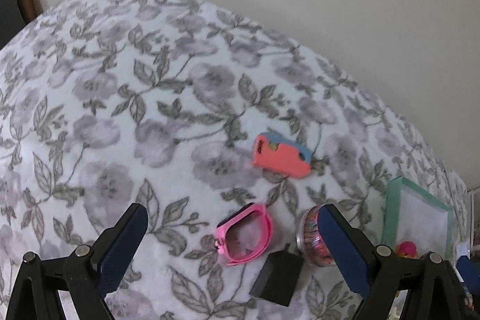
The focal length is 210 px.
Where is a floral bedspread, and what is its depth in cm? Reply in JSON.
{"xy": [110, 123], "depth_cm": 23.0}
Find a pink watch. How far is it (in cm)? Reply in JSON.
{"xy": [246, 234], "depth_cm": 21.0}
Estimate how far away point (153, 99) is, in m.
0.255
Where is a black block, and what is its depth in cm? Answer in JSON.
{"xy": [278, 276], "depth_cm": 16.2}
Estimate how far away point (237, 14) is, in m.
0.373
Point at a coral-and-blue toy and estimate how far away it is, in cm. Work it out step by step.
Location: (281, 156)
Edges: (276, 173), (288, 139)
Span in pixels = sqrt((288 - 276)**2 + (173 - 139)**2) = 36 px
Actual span ~ 4.2 cm
Distance = focal length * actual span / span in pixels = 210 * 4.2 / 36 = 24.5 cm
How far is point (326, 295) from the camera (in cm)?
19.1
